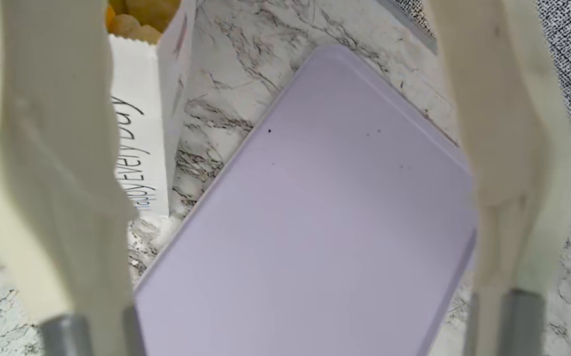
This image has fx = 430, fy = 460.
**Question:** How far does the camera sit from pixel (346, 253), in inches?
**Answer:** I'd say 16.7 inches.

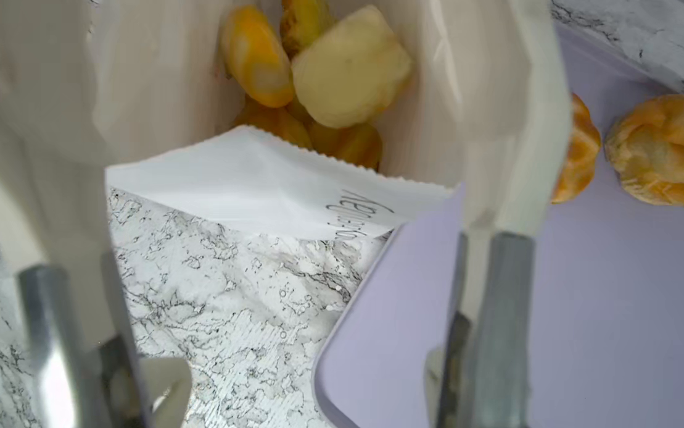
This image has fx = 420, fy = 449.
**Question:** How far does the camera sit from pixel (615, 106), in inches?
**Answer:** I'd say 15.2 inches.

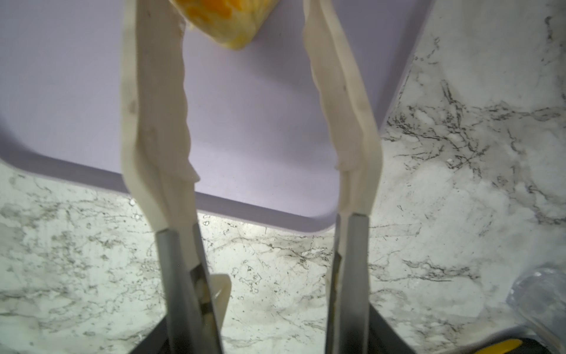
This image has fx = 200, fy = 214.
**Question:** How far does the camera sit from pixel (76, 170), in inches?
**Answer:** I'd say 5.8 inches.

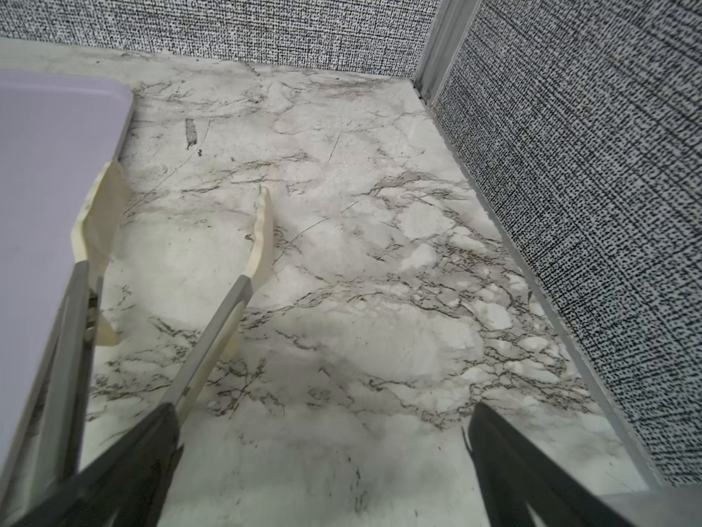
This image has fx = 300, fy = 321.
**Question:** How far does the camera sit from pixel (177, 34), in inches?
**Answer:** I'd say 13.9 inches.

